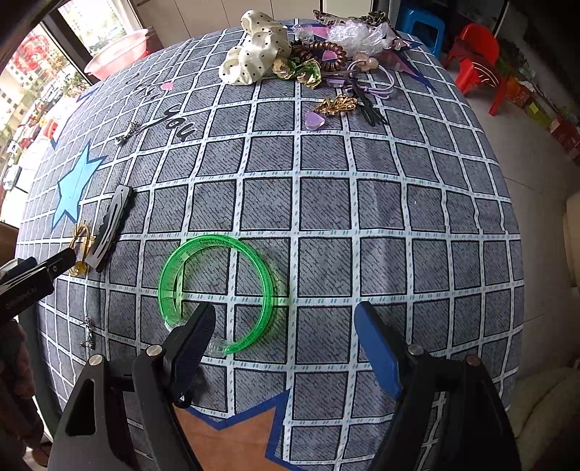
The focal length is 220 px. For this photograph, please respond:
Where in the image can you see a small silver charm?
(90, 339)

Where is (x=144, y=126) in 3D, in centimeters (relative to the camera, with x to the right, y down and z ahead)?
(-15.3, -13.3, 18.1)

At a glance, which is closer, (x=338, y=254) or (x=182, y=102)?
(x=338, y=254)

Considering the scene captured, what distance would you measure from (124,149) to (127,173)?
0.138 feet

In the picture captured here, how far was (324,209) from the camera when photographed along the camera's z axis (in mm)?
146

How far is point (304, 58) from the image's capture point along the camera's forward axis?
0.162 m

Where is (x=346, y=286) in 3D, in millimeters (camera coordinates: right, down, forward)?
(39, 24, 135)

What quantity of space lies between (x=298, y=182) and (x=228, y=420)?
0.176m

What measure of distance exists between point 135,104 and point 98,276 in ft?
0.730

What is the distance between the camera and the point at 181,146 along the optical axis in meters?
0.169

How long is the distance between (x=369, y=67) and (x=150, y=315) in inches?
12.18

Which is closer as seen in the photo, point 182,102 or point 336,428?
point 336,428

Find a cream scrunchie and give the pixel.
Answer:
[253,54]

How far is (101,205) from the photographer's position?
0.164 meters

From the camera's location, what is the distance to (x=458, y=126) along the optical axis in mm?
156

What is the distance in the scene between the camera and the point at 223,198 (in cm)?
15.3

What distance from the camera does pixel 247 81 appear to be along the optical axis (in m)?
0.173

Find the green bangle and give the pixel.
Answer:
(217, 240)

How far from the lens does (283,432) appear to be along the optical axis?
0.115 m

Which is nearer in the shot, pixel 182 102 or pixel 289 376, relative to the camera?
pixel 289 376
